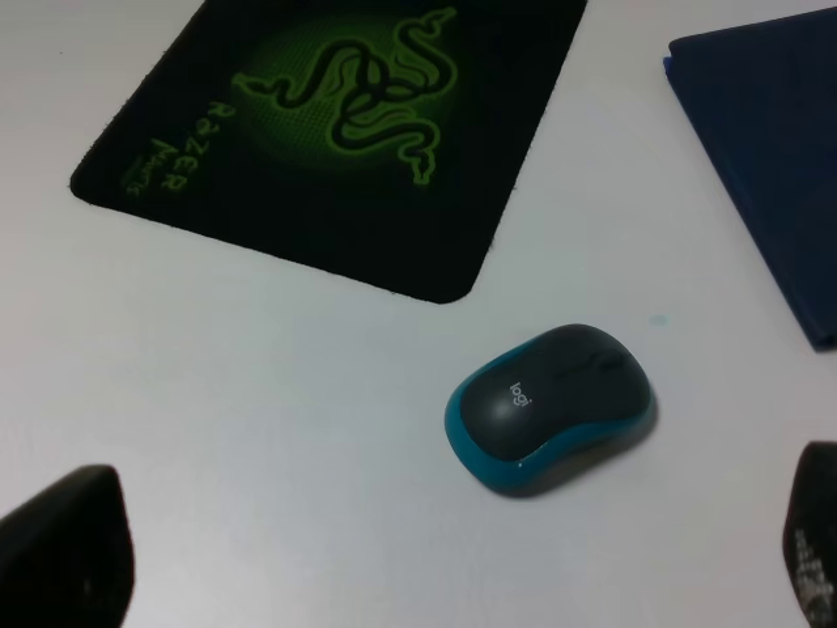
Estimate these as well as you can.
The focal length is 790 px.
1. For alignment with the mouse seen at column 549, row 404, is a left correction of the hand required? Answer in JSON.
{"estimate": false}
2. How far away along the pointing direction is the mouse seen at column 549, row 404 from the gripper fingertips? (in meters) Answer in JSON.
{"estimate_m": 0.193}
